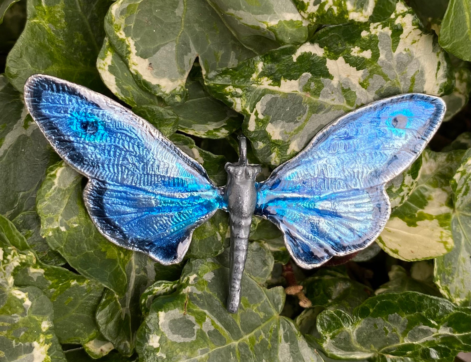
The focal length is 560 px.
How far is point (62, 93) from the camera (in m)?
0.10
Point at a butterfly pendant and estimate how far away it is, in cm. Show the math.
Position in the image: (185, 193)
Opposite edges: (61, 156), (409, 165)
Apparent size = √((409 - 61)² + (165 - 156)²) = 348 px
Actual size ≈ 7.1 cm
Depth = focal length · actual size / apparent size = 560 · 7.1 / 348 = 11.4 cm
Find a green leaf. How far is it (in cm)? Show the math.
Position in the image: (95, 256)
Opposite edges: (47, 174), (133, 348)
Apparent size = √((133 - 47)² + (348 - 174)²) = 194 px
Actual size ≈ 4.0 cm
Depth = focal length · actual size / apparent size = 560 · 4.0 / 194 = 11.5 cm
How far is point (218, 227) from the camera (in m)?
0.12
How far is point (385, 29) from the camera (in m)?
0.11
